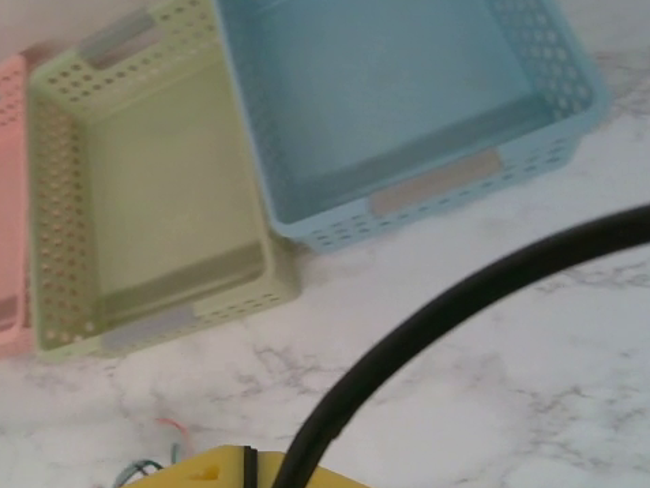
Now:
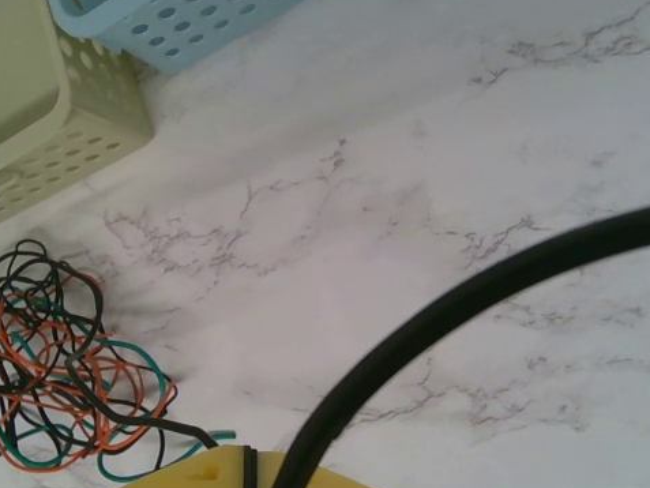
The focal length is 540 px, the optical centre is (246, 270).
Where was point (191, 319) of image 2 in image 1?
hidden
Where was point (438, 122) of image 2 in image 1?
[512, 312]
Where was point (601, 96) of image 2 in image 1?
[626, 310]
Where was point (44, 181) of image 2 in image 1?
[219, 317]
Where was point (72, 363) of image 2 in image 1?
hidden
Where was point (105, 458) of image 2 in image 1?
out of view
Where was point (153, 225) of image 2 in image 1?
[293, 358]
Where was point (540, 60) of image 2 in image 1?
[584, 281]
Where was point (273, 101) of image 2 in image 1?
[392, 283]
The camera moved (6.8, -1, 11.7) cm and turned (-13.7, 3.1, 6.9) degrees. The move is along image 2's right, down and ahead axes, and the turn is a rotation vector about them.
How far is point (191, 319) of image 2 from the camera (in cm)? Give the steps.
Match in image 1: hidden, so can't triangulate
Estimated depth: about 29.8 cm
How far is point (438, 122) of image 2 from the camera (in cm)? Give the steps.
Match in image 1: (512, 312)
Lens distortion: small
With the camera's turn undone = (512, 312) rotated by (13.7, -3.1, -6.9) degrees = (476, 152)
Parallax in x = 476 - 438 = 38 px
Pixels from centre = 476 - 246 = 230 px
Depth = (focal length * move right - pixels from centre * move ahead) / parallax = (540 * 6.8 - 230 * 11.7) / 38 = (3672 - 2691) / 38 = 981 / 38 = 25.8 cm
